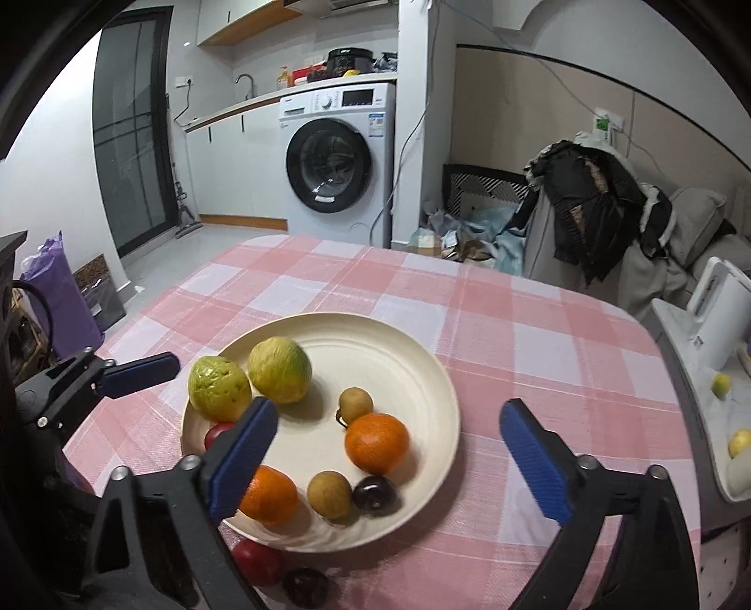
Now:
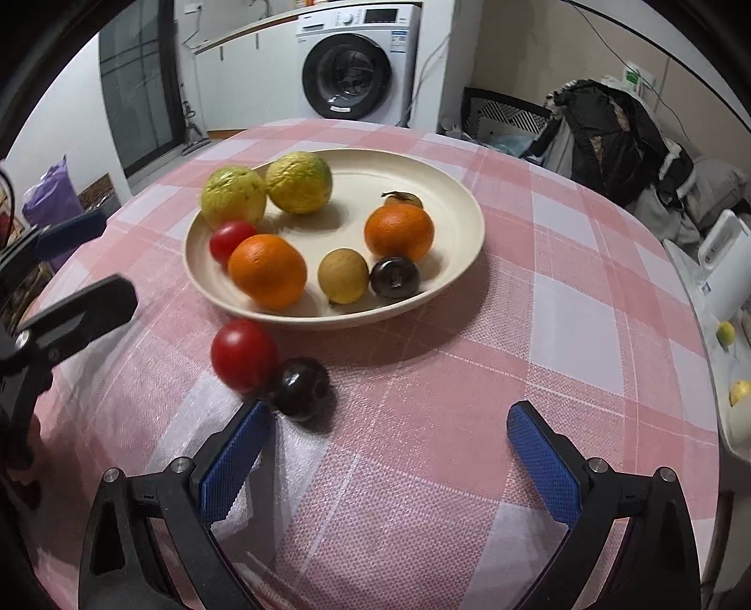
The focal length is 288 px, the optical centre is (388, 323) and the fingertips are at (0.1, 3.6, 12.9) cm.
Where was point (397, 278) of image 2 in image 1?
[376, 500]
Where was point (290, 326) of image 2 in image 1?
[292, 552]
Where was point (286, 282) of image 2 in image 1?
[281, 509]
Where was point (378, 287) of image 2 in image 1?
[360, 504]
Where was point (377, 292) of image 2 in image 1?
[360, 508]
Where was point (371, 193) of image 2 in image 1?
[350, 365]
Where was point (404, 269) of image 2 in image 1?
[382, 493]
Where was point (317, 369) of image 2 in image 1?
[317, 576]
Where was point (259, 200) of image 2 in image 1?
[244, 397]
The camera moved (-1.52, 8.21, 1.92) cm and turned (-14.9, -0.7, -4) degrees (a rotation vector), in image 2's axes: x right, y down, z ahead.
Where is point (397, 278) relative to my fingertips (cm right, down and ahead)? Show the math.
In image 1: (376, 500)
Lens distortion: too large to triangulate
Depth by eye: about 14.2 cm
Right of the camera = (x - centre x) * depth / focal length = (397 - 388) * 14.2 / 288 = 0.4 cm
Down from the camera = (y - centre y) * depth / focal length = (278 - 323) * 14.2 / 288 = -2.2 cm
From the fingertips = (right, down, depth) - fingertips = (0.4, -2.2, 14.2) - (0.1, 3.6, 12.9) = (0.3, -5.8, 1.3) cm
Between the fingers? no
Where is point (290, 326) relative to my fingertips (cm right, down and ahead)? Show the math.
In image 1: (292, 552)
Lens distortion: too large to triangulate
Depth by eye: about 12.0 cm
Right of the camera = (x - centre x) * depth / focal length = (290 - 388) * 12.0 / 288 = -4.1 cm
Down from the camera = (y - centre y) * depth / focal length = (326 - 323) * 12.0 / 288 = 0.1 cm
From the fingertips = (right, down, depth) - fingertips = (-4.1, 0.1, 12.0) - (0.1, 3.6, 12.9) = (-4.2, -3.5, -0.9) cm
Between the fingers? no
